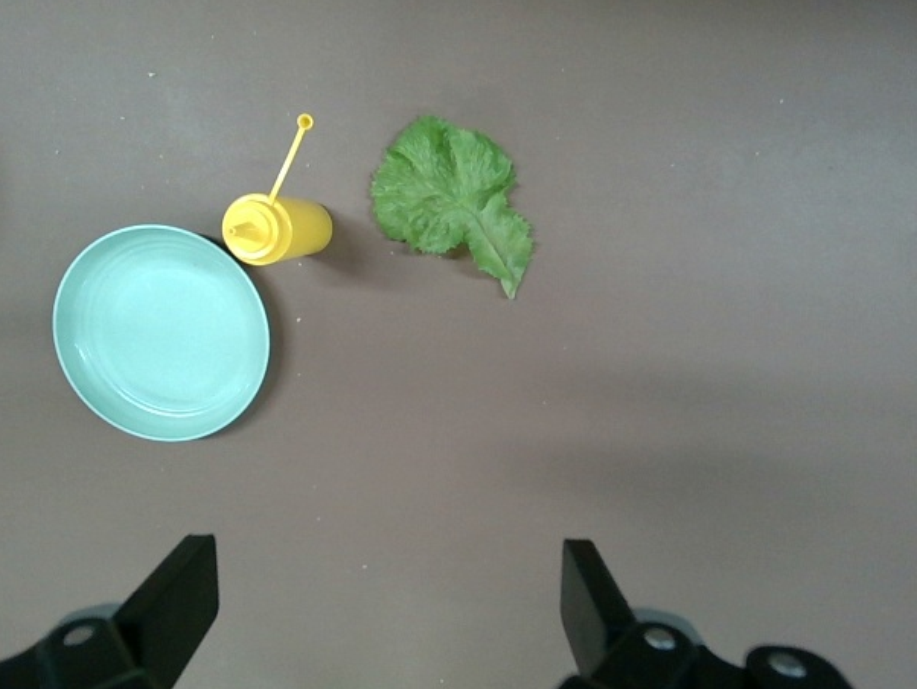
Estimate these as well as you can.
Suppose something hits the lettuce leaf near (453, 198) on the side next to the yellow squeeze bottle near (279, 229). Does the lettuce leaf near (453, 198) move left or right in the image?
Answer:
Right.
Suppose the lettuce leaf near (453, 198) was accidentally set down in the yellow squeeze bottle near (279, 229)'s spot. To return it, should it go right or left in this view?
Answer:
Right.
